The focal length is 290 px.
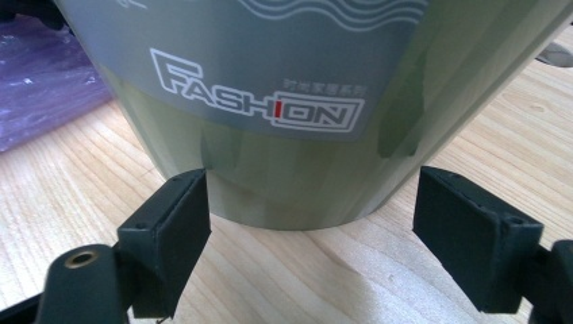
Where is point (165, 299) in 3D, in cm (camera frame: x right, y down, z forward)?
(-2.6, 2.9, 6.2)

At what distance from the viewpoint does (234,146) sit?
89 mm

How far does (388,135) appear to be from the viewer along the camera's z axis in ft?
0.28

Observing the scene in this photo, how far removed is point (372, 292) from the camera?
0.383 feet

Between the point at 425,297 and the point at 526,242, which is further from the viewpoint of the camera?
the point at 425,297

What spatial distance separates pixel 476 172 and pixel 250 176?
134mm

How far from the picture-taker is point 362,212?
130 millimetres

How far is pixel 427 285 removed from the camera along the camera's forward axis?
12.1 cm

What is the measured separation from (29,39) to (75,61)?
0.085 feet

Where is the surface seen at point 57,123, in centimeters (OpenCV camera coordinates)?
(-12.1, -2.0, 15.5)

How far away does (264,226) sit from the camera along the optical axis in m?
0.13

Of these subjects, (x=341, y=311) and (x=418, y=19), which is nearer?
(x=418, y=19)

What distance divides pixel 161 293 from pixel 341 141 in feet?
0.19

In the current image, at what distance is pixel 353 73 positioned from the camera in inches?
2.57

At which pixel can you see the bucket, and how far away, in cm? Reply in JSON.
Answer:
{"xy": [291, 176], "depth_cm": 9.6}

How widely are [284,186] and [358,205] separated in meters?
0.04

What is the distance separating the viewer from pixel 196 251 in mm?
80

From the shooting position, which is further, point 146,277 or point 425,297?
point 425,297
